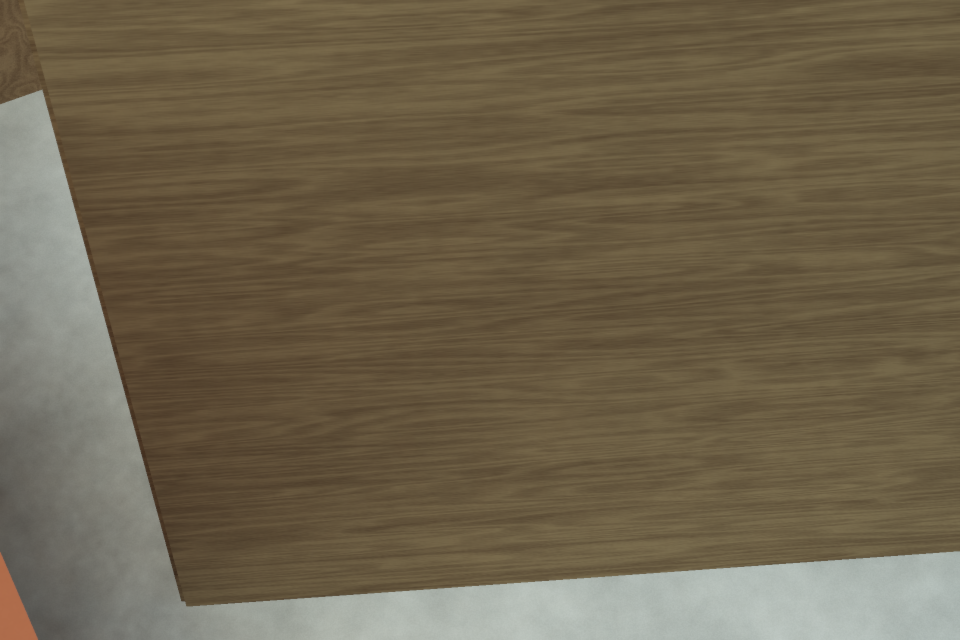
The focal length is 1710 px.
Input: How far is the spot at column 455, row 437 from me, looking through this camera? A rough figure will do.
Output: 84 cm
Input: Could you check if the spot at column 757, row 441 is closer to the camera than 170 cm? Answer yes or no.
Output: yes
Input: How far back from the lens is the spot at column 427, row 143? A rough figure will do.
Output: 68 cm
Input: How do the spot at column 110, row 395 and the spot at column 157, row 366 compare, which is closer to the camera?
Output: the spot at column 157, row 366
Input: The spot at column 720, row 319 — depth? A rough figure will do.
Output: 79 cm
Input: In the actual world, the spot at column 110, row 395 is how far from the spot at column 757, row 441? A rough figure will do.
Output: 40 cm
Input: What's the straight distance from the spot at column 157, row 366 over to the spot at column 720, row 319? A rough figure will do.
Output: 26 cm
